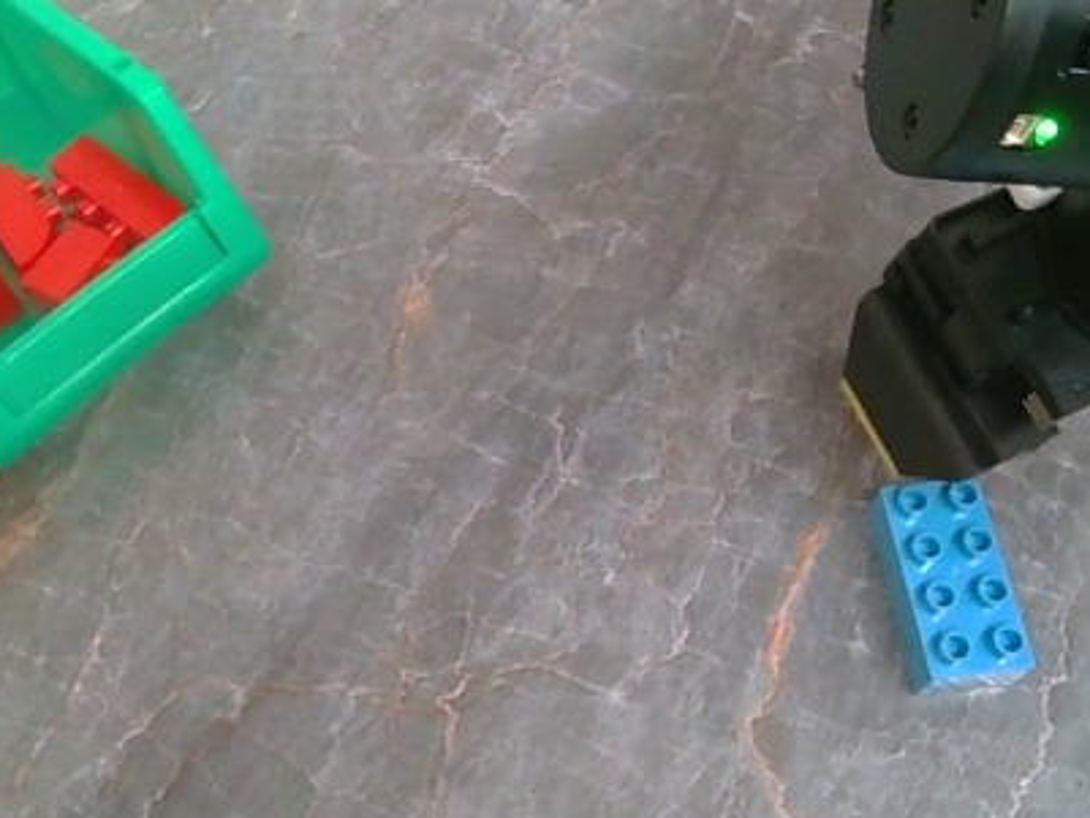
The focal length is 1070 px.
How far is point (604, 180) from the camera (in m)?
0.421
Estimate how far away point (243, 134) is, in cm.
44.0
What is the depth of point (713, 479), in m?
0.366
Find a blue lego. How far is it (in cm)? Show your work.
Position in the image: (960, 623)
Edge pixels: (896, 597), (1007, 570)
Size in the image = √((1007 - 896)² + (597 - 570)²) = 114 px
True size ≈ 3.5 cm
Depth = focal length × true size / size in the image = 1070 × 3.5 / 114 = 32.9 cm
